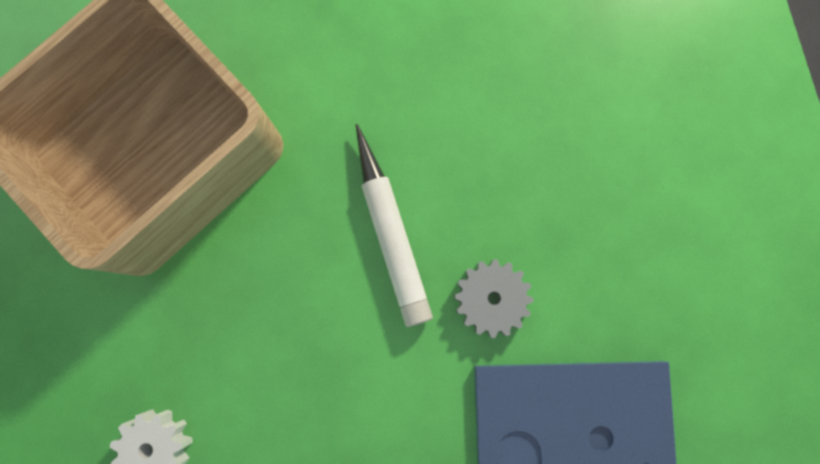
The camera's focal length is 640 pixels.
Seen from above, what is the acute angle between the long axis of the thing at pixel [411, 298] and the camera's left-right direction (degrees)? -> 72°
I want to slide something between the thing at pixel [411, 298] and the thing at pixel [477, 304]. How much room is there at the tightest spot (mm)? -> 16 millimeters
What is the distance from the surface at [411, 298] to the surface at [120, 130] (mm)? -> 231 millimeters
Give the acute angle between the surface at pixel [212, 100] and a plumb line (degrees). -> 90°
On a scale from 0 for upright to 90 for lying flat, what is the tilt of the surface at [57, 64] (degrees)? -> 0°
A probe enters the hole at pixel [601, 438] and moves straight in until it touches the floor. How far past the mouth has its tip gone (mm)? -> 4 millimeters
